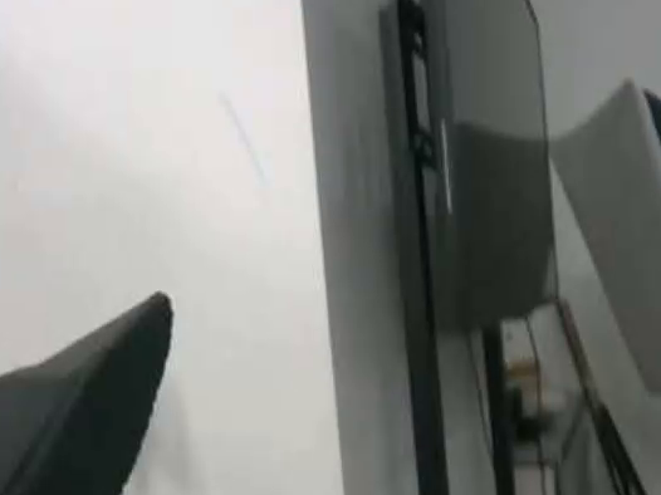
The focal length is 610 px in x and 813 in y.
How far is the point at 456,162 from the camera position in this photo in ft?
2.812

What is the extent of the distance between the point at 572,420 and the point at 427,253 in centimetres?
155.6

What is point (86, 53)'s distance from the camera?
3.625 feet

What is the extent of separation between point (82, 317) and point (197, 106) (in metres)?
0.360

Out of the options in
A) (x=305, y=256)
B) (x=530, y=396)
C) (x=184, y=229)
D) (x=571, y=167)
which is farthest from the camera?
(x=530, y=396)

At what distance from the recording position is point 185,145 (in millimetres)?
1006

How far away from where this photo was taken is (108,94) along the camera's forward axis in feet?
3.545

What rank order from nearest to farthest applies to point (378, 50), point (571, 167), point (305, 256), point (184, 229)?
point (305, 256) < point (184, 229) < point (378, 50) < point (571, 167)

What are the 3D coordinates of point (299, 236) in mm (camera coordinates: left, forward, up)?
(41, 910, 10)

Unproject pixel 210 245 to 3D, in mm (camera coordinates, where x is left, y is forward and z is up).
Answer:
(182, 982, 0)

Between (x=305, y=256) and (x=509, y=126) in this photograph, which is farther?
(x=509, y=126)

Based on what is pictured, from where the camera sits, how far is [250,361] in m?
0.948

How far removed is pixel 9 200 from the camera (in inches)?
46.92

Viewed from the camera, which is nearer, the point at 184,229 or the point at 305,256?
the point at 305,256

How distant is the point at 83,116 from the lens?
43.52 inches

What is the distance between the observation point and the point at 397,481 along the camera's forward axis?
3.294 ft

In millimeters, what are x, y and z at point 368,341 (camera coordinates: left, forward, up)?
(-64, 976, -113)

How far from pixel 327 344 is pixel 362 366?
89 millimetres

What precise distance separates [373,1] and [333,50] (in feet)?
0.600

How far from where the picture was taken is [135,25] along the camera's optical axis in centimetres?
105.7

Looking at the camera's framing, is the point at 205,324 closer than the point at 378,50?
Yes

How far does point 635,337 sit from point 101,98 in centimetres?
155.5

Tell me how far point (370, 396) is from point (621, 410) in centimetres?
213.7
